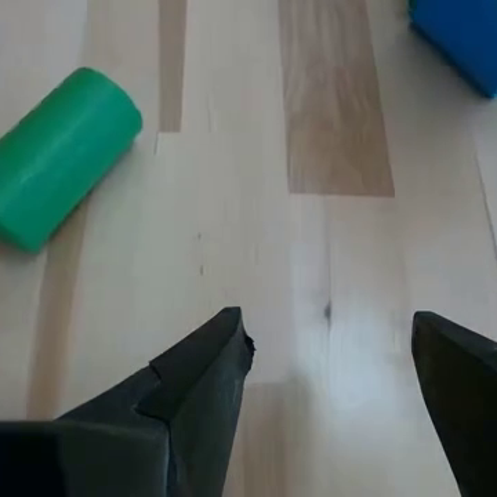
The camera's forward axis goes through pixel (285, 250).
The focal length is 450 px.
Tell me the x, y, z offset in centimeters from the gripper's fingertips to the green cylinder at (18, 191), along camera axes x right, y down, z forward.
-9.4, -3.7, 2.8
